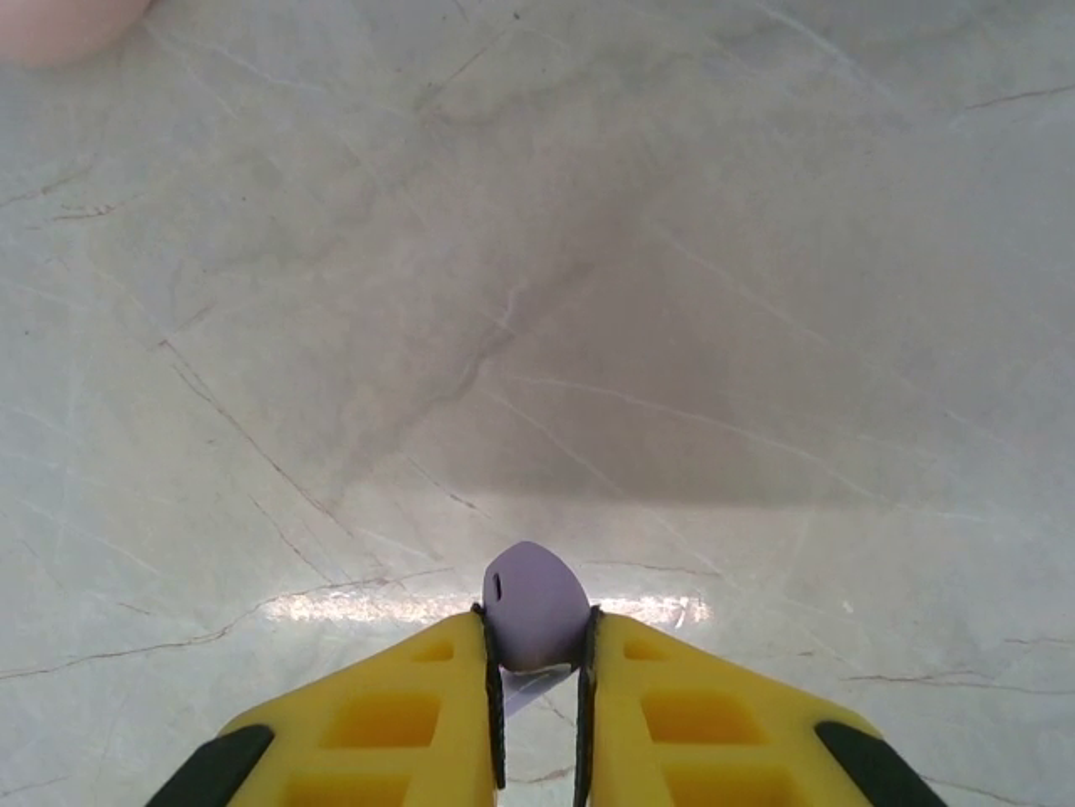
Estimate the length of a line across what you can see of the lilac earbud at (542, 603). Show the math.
Actual span ≈ 1.4 cm
Opposite edges: (485, 613), (586, 597)
Apparent span = √((586 − 485)² + (613 − 597)²) = 102 px
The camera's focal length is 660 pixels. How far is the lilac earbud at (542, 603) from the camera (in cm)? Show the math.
Distance from the camera = focal length × actual span ÷ apparent span = 660 × 1.4 ÷ 102 = 9.1 cm
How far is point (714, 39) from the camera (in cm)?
9.6
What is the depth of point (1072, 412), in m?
0.105
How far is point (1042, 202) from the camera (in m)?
0.097
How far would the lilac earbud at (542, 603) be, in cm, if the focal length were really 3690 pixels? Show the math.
Distance from the camera = focal length × actual span ÷ apparent span = 3690 × 1.4 ÷ 102 = 50.6 cm
